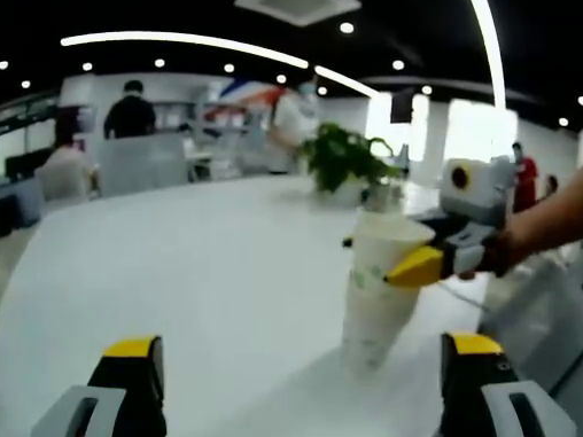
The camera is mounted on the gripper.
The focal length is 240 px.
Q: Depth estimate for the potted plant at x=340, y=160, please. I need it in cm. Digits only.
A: 79.8
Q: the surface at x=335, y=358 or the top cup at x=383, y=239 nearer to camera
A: top cup at x=383, y=239
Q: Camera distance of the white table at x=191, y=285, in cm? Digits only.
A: 36.3
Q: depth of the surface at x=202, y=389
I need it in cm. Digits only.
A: 18.9
